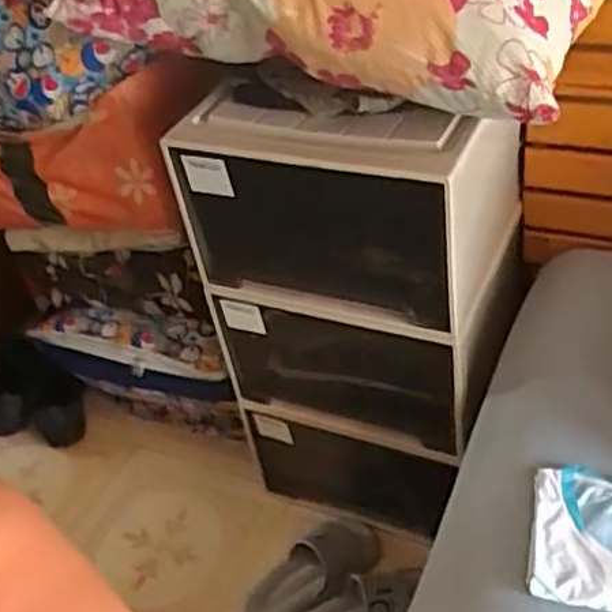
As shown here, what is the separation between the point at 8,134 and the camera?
1375 mm

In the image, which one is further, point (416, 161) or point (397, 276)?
point (397, 276)

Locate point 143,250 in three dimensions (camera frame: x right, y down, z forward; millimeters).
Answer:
(-289, -105, 1490)

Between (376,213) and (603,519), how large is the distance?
47.3 cm

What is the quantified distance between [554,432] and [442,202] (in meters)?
0.360

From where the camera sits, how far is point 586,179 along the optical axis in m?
1.329

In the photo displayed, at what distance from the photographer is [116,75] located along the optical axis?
1.296 m

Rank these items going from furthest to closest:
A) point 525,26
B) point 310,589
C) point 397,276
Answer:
point 310,589
point 397,276
point 525,26

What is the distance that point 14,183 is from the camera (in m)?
1.473

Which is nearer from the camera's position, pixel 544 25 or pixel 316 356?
pixel 544 25

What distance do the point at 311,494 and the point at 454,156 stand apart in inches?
32.28

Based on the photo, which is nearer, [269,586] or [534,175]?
[534,175]

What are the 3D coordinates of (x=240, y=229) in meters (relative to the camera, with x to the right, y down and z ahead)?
(-0.093, -0.114, 1.195)

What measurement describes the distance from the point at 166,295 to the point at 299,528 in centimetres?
50.6

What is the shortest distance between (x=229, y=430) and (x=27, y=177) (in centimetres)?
62.6

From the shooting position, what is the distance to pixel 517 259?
1522 mm

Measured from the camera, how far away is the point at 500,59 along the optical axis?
88.5 centimetres

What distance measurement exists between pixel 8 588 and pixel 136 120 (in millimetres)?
1007

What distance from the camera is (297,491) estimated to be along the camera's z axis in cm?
162.0

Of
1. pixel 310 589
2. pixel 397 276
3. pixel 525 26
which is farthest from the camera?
pixel 310 589

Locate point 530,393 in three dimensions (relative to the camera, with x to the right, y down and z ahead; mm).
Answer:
(335, 127, 1202)

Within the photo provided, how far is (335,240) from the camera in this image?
113.5cm

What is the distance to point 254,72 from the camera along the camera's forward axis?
1177 millimetres
